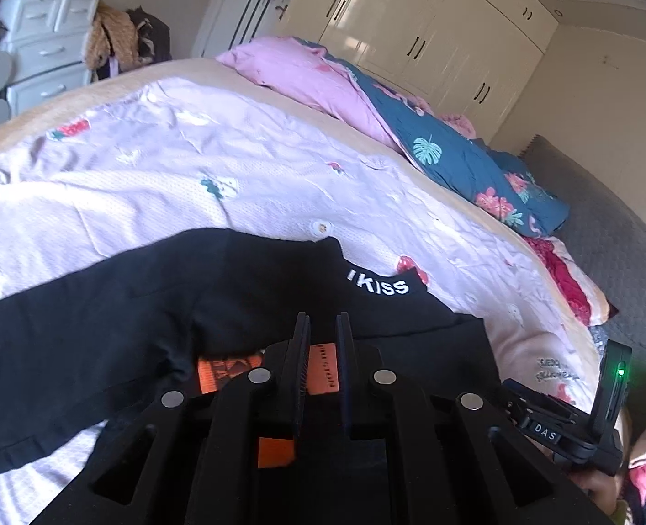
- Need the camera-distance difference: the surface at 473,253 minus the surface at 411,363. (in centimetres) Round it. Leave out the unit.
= 29
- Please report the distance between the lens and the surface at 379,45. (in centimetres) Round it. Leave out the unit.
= 191
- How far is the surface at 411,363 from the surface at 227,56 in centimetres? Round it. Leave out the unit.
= 134
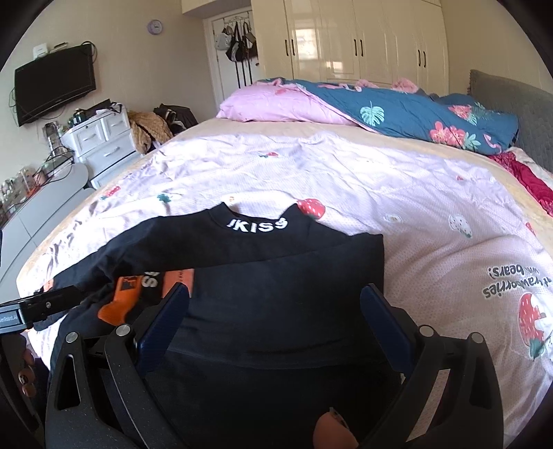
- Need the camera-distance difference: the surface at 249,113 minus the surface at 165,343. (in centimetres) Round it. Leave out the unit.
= 100
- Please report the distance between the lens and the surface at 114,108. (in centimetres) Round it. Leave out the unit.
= 106
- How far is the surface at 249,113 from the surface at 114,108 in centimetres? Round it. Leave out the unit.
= 109
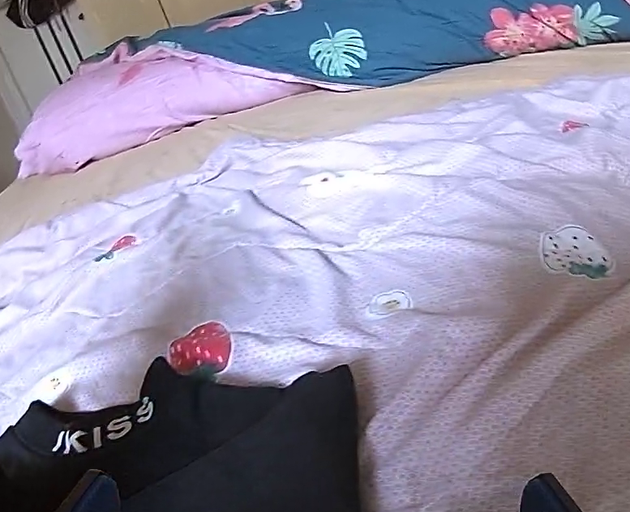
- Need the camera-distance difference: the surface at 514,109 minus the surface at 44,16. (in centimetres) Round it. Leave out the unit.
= -206
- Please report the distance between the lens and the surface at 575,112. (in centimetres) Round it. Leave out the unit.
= 55
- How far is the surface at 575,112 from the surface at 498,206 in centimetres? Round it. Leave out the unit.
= 25
